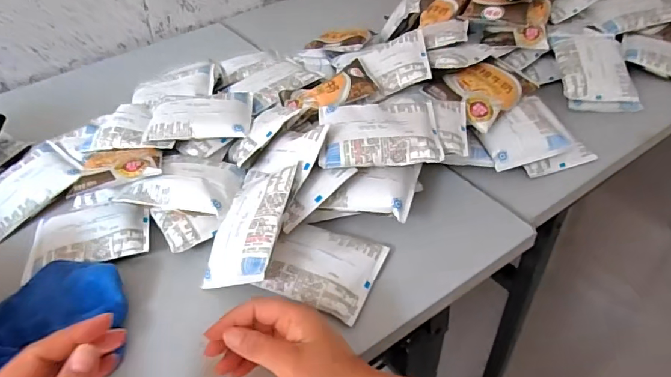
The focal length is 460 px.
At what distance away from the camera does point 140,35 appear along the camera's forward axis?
0.963 meters

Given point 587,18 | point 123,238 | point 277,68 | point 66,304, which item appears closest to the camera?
point 66,304

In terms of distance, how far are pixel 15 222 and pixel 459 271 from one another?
53.0 cm

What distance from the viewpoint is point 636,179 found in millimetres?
1612

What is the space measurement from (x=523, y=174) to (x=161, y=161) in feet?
1.451

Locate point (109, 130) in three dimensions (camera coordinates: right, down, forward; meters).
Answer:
(-0.290, -0.075, 0.595)

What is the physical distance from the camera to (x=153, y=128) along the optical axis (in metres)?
0.574

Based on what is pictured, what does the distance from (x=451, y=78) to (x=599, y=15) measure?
1.288 ft

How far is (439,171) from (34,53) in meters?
0.787

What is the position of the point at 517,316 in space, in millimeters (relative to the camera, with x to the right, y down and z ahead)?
(315, 222, 801)

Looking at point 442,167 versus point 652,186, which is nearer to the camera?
point 442,167

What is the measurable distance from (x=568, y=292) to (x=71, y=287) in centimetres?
209.0

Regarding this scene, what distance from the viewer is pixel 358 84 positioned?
58.4cm

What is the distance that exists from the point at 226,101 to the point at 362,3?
647mm

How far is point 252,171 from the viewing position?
1.808ft

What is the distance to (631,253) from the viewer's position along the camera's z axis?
5.639 ft

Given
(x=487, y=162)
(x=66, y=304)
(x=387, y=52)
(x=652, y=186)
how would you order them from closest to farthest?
1. (x=66, y=304)
2. (x=487, y=162)
3. (x=387, y=52)
4. (x=652, y=186)

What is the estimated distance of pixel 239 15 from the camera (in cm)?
105.5

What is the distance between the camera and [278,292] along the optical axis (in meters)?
0.451

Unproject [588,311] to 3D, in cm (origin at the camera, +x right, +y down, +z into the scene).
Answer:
(107.6, 52.6, 197.2)

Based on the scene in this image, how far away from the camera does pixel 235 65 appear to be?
0.764 metres

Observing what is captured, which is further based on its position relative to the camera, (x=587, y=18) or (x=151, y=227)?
(x=587, y=18)

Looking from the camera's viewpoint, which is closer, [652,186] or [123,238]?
[123,238]
